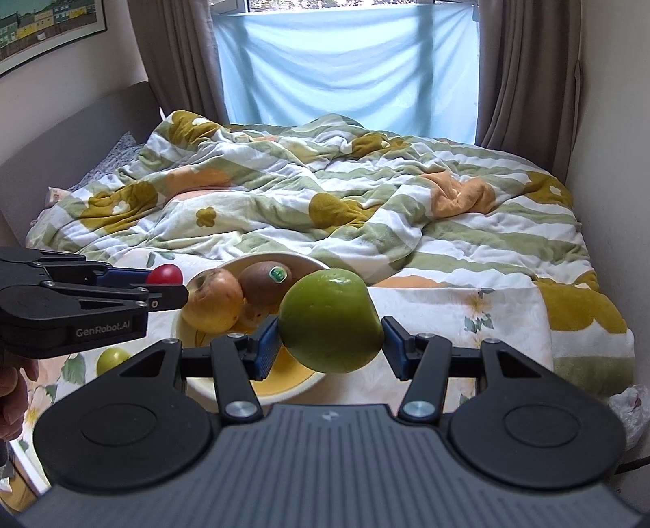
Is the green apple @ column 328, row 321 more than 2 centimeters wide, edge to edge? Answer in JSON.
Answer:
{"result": true}
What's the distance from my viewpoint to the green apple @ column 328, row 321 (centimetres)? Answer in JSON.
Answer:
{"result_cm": 11.4}
